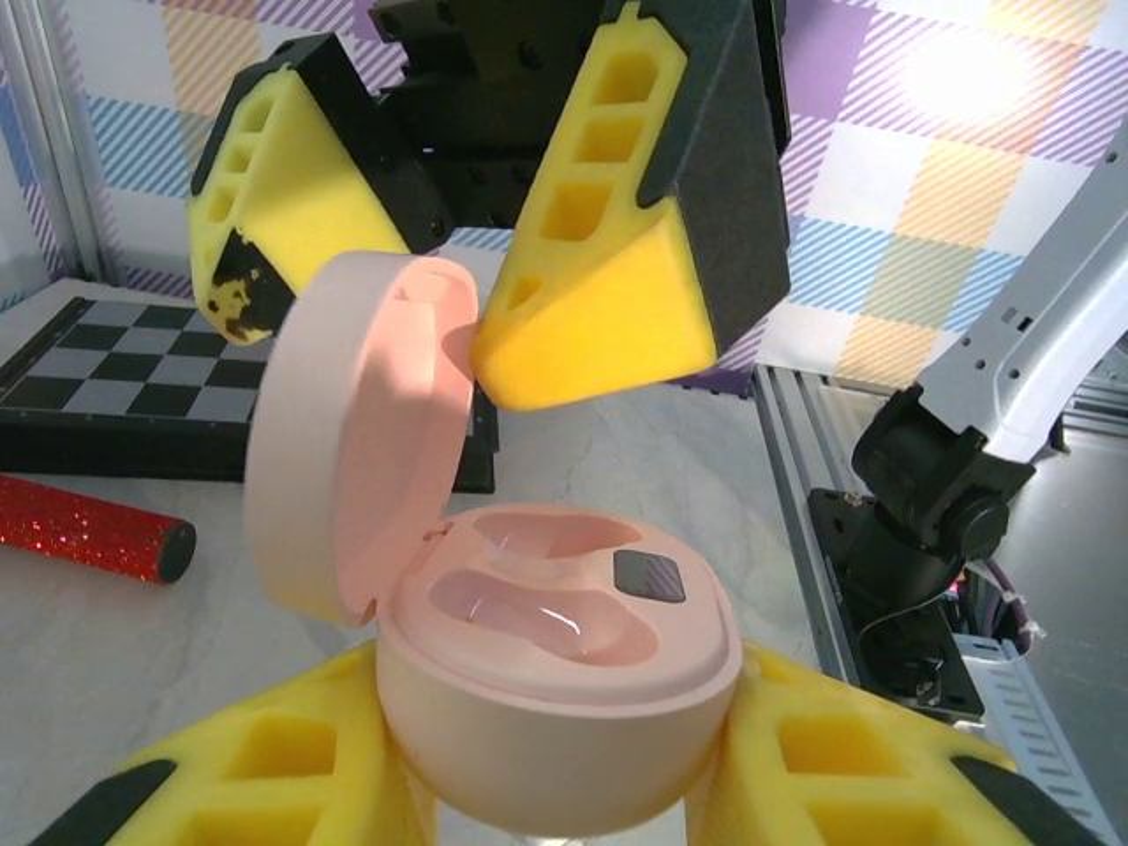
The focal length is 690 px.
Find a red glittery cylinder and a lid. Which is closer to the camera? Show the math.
Red glittery cylinder: at (48, 520), depth ≈ 39.7 cm
Lid: at (319, 415), depth ≈ 6.5 cm
Comparison: 6.5 < 39.7
Closer to the camera: lid
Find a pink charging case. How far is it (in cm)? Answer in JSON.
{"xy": [589, 739], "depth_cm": 5.7}
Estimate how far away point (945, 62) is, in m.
0.582
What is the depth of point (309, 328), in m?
0.068
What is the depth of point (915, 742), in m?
0.062
